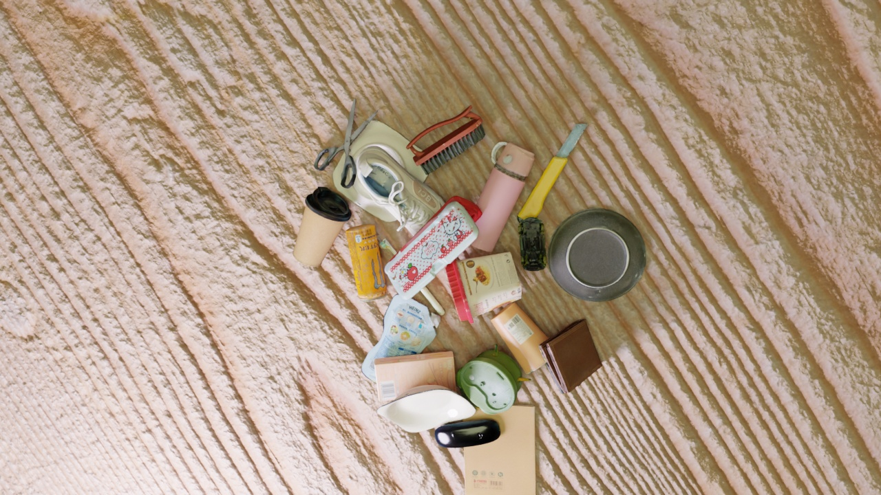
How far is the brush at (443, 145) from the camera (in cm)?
115.3
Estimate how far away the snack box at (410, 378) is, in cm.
125.4
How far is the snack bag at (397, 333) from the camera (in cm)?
126.7
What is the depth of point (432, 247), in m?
1.081
